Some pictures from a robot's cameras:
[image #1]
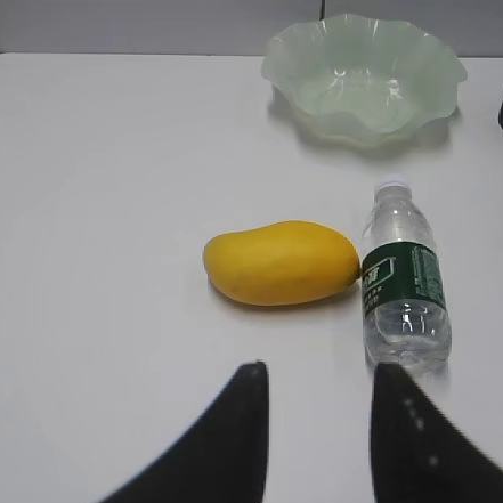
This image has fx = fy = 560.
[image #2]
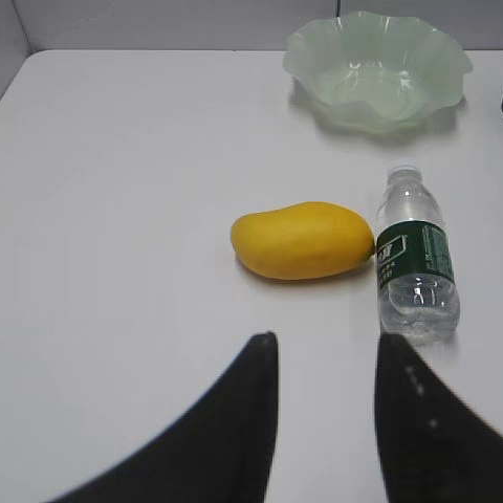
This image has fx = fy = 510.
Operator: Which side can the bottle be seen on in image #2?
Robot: Right
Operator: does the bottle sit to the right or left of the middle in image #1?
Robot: Right
